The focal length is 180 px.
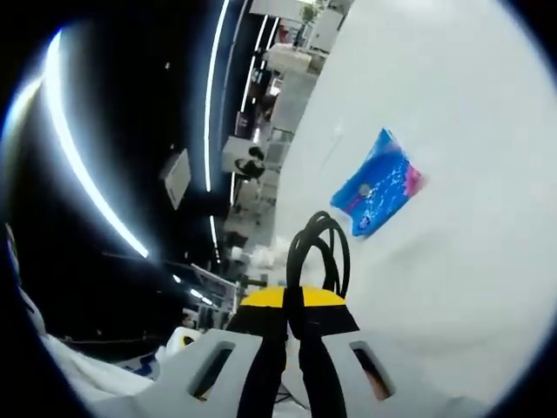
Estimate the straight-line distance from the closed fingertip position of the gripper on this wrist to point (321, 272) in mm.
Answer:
260

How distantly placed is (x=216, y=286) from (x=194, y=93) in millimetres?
3755

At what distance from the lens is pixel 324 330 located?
6.0cm

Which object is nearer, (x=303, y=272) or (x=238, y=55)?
(x=303, y=272)

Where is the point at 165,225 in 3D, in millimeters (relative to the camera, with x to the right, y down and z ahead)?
(-2641, 475, 3274)

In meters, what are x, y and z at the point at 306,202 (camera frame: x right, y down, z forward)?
(0.055, -0.001, 0.592)

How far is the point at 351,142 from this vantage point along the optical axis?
36.3cm

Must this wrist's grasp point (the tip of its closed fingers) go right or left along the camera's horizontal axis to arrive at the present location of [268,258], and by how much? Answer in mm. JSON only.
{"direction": "left", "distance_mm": 65}

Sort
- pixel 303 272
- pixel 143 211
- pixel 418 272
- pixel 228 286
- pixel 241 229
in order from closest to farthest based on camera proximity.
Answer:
pixel 418 272, pixel 303 272, pixel 228 286, pixel 143 211, pixel 241 229

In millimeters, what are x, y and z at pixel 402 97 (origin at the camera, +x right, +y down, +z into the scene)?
(169, -157, 205)

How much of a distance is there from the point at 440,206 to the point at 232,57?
5919mm

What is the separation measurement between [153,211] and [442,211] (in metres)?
3.733

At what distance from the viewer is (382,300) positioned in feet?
0.590

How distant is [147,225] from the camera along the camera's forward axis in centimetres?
258.7

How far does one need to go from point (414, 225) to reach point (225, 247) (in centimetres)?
573.8

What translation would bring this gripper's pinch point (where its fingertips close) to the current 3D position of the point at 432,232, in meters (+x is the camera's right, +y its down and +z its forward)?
(0.129, -0.026, 0.013)

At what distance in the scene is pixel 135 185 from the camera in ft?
6.844

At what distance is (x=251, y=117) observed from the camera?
3.410m

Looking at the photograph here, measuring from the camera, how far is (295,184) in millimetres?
820

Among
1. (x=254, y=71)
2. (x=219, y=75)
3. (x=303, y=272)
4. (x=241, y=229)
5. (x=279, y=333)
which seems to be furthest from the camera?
(x=241, y=229)

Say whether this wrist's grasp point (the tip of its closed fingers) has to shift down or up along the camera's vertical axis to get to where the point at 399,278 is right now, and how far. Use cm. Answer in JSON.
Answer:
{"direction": "down", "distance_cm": 2.9}

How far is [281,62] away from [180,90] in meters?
1.943

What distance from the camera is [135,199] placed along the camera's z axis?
2.143m

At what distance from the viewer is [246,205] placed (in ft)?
18.220

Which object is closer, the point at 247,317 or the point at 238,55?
the point at 247,317

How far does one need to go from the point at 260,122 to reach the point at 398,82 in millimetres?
3840

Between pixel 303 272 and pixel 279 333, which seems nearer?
pixel 279 333
